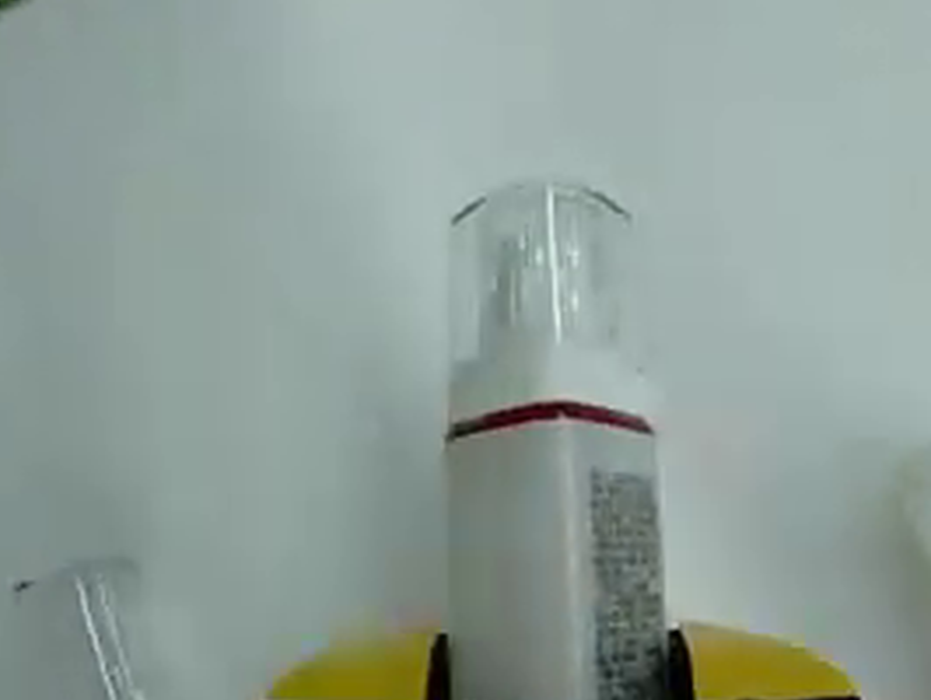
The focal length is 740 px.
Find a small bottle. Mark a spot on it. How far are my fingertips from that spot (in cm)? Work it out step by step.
Where the fingertips would meet: pixel (621, 614), depth ≈ 12.8 cm
Small bottle: pixel (558, 631), depth ≈ 9.3 cm
Ahead = object depth − fingertip depth = 9.3 − 12.8 = -3.5 cm
Right of the fingertips ≈ -1.1 cm
Down from the fingertips ≈ -1.2 cm
Distance = √(ahead² + right² + down²) = √((-3.5)² + (-1.1)² + (-1.2)²) = 3.9 cm
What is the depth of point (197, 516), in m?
0.155
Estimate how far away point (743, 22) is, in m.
0.265
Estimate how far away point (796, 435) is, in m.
0.191
